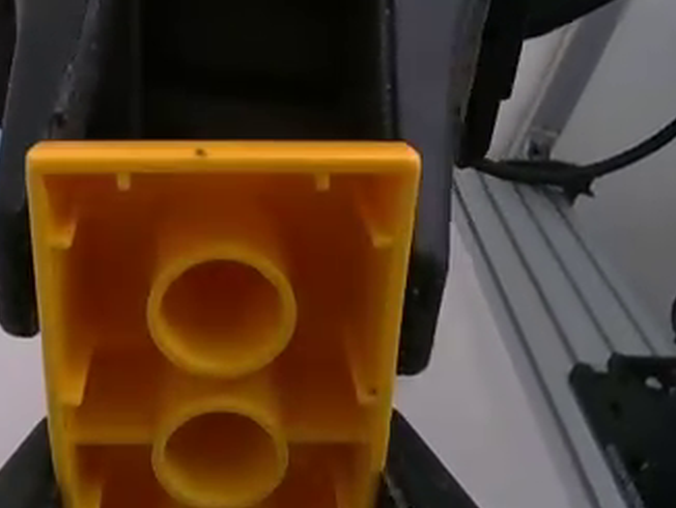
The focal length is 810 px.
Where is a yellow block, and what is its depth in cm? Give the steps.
Location: (222, 278)
Edge pixels: (48, 397), (390, 397)
Span in the image = 390 − 48 = 342 px
Actual span ≈ 3.1 cm
Depth = focal length × actual span ÷ span in the image = 810 × 3.1 ÷ 342 = 7.3 cm
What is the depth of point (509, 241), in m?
0.749
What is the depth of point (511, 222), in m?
0.774
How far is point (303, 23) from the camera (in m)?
0.144
